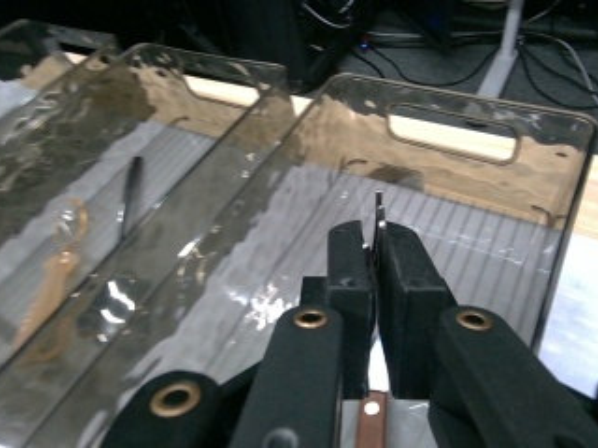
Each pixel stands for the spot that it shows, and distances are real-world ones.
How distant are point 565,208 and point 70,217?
35.4 centimetres

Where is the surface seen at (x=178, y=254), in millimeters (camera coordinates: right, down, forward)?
(-71, 18, 246)

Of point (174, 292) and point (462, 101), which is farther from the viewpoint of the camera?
point (462, 101)

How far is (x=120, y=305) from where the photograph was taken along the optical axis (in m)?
0.220

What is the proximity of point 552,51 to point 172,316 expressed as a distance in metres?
1.721

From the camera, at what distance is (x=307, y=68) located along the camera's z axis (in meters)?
1.435

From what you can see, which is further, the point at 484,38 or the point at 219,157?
the point at 484,38

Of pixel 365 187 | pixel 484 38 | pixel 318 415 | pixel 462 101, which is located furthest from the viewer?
pixel 484 38

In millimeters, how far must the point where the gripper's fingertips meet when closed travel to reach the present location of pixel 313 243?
166

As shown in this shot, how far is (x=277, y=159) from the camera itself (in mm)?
238

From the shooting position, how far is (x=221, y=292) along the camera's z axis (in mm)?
231

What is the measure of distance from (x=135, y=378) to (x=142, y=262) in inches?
2.35

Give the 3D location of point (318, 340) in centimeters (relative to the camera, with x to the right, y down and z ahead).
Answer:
(0.3, 1.8, 6.3)

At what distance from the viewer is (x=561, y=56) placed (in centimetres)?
140.1

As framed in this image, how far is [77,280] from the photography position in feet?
0.987

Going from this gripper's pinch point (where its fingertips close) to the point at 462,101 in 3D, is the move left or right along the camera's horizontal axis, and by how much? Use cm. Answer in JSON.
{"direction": "right", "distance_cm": 7.8}

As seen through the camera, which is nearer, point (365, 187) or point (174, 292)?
point (174, 292)

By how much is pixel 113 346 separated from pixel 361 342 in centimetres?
13.9

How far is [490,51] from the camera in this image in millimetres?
1496

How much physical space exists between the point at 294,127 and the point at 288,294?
0.102 metres

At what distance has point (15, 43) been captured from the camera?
436mm

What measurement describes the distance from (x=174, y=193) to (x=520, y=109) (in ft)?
0.640

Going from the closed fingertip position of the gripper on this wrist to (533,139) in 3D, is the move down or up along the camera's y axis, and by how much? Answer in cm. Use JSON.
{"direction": "up", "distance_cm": 5.5}

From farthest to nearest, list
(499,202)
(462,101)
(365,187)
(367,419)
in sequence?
(365,187), (499,202), (462,101), (367,419)

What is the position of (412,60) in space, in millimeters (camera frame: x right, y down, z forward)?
(446, -644, 1570)

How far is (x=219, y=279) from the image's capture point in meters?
0.227

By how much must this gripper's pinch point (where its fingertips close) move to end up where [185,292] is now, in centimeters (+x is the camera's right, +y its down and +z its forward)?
(-7.3, 2.7, 9.5)
